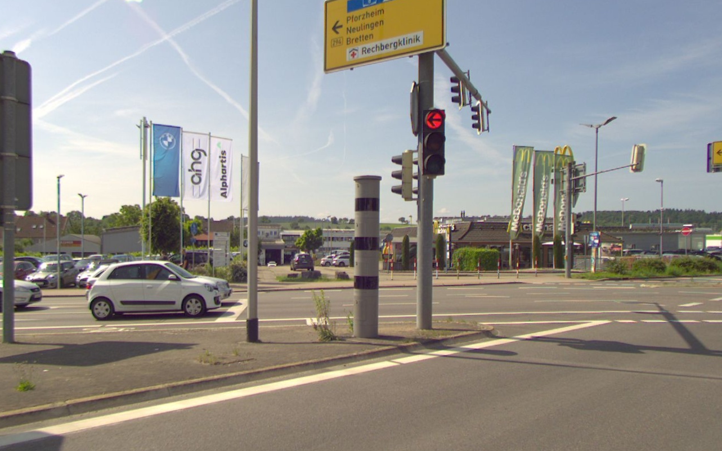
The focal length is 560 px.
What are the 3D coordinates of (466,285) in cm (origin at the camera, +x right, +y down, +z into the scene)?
(476, 268, 2621)

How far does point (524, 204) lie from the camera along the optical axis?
42675mm

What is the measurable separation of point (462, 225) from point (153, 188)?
36046 mm

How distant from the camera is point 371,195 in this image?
351 inches

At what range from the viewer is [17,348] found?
876cm

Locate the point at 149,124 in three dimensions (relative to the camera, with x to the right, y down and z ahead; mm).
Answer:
(-10572, -4873, 27139)

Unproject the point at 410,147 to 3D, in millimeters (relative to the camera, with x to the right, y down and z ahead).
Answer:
(868, -1357, 10339)

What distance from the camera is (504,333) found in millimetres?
10129

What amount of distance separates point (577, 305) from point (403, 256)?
95.7 feet

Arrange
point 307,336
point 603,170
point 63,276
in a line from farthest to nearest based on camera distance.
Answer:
point 603,170 → point 63,276 → point 307,336

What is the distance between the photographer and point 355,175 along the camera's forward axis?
29.1 ft

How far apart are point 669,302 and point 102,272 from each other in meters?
15.7

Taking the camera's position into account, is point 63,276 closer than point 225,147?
Yes

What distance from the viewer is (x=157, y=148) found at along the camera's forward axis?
27.2 meters

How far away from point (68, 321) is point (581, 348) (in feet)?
39.7

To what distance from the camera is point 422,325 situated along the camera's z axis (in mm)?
10160

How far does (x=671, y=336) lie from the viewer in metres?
10.2

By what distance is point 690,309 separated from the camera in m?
14.9

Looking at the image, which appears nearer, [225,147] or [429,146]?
[429,146]

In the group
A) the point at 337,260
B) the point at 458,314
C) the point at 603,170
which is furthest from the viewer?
the point at 337,260

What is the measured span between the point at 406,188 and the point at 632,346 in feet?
14.2

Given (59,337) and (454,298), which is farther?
(454,298)

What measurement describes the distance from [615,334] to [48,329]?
11.9 meters
